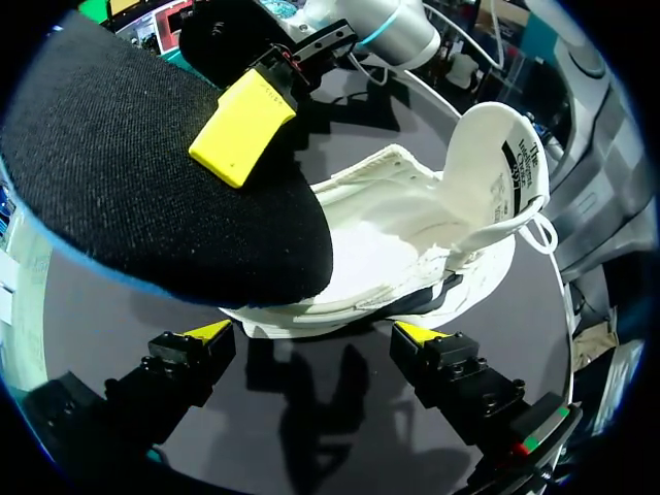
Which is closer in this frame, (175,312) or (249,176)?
(249,176)

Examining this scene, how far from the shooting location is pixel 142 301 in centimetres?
17.2

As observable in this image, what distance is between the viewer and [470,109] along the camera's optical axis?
0.064 meters

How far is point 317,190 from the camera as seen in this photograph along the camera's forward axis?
12.6 cm

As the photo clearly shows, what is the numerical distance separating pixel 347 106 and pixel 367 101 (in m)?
0.058

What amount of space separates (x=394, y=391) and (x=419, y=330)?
10.7 cm

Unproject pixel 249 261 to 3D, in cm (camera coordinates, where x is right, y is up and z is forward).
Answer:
(-2.0, -0.4, 5.7)

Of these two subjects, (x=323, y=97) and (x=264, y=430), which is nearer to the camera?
(x=264, y=430)

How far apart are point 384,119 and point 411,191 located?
10.99 inches

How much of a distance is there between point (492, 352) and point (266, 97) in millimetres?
288

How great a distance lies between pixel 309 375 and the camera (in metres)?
0.159

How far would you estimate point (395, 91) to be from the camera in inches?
15.90

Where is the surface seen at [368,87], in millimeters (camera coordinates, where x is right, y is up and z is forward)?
(105, 368, 397)

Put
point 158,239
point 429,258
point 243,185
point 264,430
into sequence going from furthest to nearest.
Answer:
point 264,430, point 429,258, point 243,185, point 158,239

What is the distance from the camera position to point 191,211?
0.148 ft

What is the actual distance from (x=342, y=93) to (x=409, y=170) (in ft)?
1.229

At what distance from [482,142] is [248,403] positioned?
0.239m

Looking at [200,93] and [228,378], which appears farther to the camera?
[228,378]

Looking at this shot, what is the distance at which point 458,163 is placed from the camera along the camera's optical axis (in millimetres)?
94

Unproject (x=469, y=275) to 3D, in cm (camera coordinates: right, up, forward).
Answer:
(11.5, -2.3, 14.2)

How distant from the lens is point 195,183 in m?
0.048

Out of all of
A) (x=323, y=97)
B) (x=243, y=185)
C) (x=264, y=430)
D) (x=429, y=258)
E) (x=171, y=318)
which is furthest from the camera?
(x=323, y=97)

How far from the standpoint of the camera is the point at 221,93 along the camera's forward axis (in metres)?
0.065
